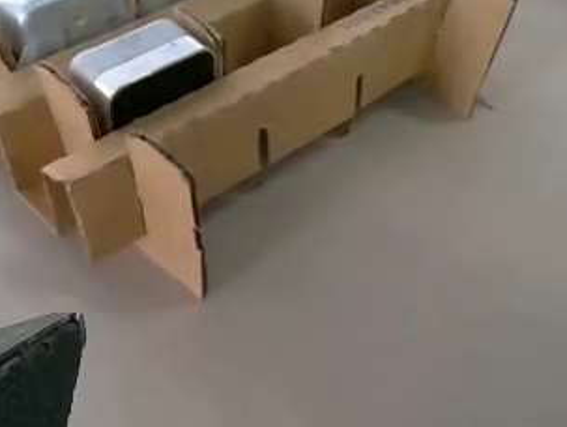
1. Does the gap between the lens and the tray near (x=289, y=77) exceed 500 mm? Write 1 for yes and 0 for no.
0
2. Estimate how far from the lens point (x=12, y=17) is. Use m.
Around 0.233 m.
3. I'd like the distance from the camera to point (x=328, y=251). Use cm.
Around 22.8 cm.
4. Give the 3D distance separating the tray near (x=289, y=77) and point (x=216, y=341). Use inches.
Around 3.3 in.
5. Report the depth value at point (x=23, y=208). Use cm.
Around 23.4 cm.
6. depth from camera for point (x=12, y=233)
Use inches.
Around 8.9 in.
